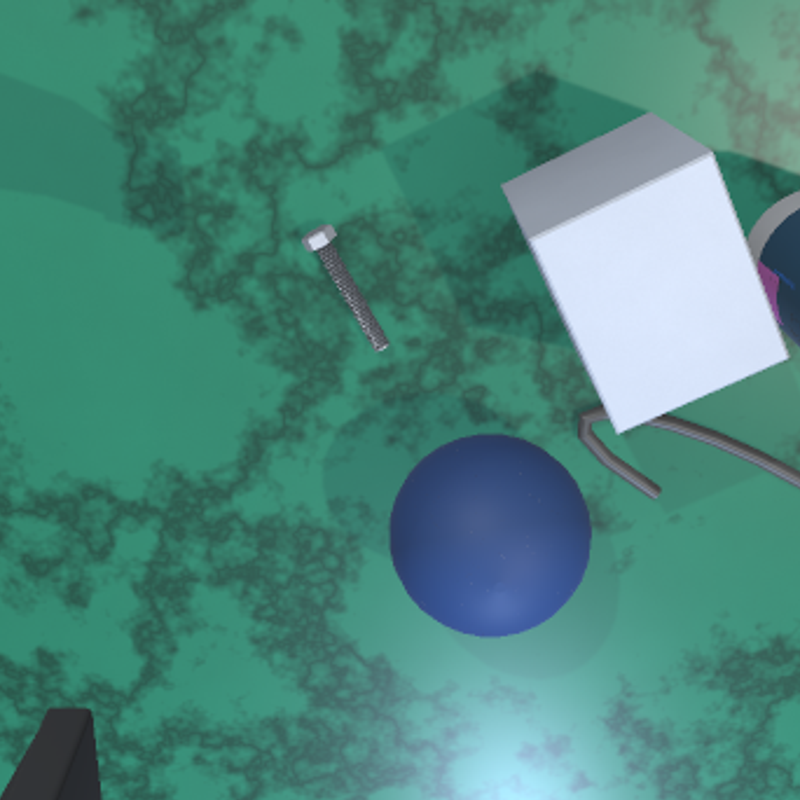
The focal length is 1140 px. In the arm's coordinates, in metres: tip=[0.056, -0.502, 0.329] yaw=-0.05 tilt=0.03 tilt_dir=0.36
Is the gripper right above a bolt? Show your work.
Bolt: pixel (345, 284)
Spot straight below the gripper: (420, 295)
Error right in the picture ≈ -0.024 m
Error up in the picture ≈ 0.006 m
Picture right, in the arm's axes = (cos(yaw), sin(yaw)) = (cos(-0.05), sin(-0.05)) = (0.999, -0.050)
Picture up, in the arm's axes = (-sin(yaw), cos(yaw)) = (0.050, 0.999)
Move = error right × picture right + error up × picture up = -0.024 × (0.999, -0.050) + 0.006 × (0.050, 0.999) = (-0.024, 0.007) m
Target = tip + move = (0.056, -0.502) + (-0.024, 0.007) = (0.032, -0.495) m
Distance to move = √((-0.024)² + 0.007²) = 0.025 m
Lined up (within 0.02 m)? 0.025 ≥ 0.02, so no
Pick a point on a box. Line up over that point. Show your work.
Box: pixel (646, 267)
Spot straight below the gripper: (420, 295)
Error right in the picture ≈ 0.055 m
Error up in the picture ≈ 0.029 m
Picture right, in the arm's axes = (cos(yaw), sin(yaw)) = (cos(-0.05), sin(-0.05)) = (0.999, -0.050)
Picture up, in the arm's axes = (-sin(yaw), cos(yaw)) = (0.050, 0.999)
Move = error right × picture right + error up × picture up = 0.055 × (0.999, -0.050) + 0.029 × (0.050, 0.999) = (0.056, 0.026) m
Target = tip + move = (0.056, -0.502) + (0.056, 0.026) = (0.112, -0.476) m
Distance to move = √(0.056² + 0.026²) = 0.062 m
Lined up already (within 0.02 m)? 0.062 ≥ 0.02, so no
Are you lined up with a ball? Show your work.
Ball: pixel (490, 534)
Spot straight below the gripper: (420, 295)
Error right in the picture ≈ 0.019 m
Error up in the picture ≈ -0.055 m
Picture right, in the arm's axes = (cos(yaw), sin(yaw)) = (cos(-0.05), sin(-0.05)) = (0.999, -0.050)
Picture up, in the arm's axes = (-sin(yaw), cos(yaw)) = (0.050, 0.999)
Move = error right × picture right + error up × picture up = 0.019 × (0.999, -0.050) + (-0.055) × (0.050, 0.999) = (0.016, -0.056) m
Target = tip + move = (0.056, -0.502) + (0.016, -0.056) = (0.072, -0.558) m
Distance to move = √(0.016² + (-0.056)²) = 0.058 m
Lined up (within 0.02 m)? 0.058 ≥ 0.02, so no
